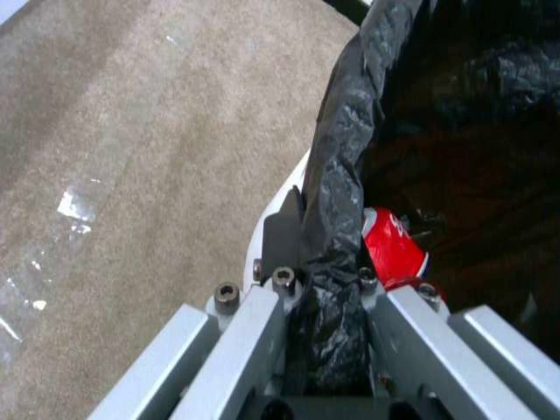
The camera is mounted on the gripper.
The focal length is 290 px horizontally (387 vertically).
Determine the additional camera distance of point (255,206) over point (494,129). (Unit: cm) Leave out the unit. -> 31
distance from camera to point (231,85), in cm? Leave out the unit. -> 60
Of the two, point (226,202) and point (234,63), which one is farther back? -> point (234,63)
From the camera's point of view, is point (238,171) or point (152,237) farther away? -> point (238,171)
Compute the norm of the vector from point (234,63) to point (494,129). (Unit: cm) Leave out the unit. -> 53
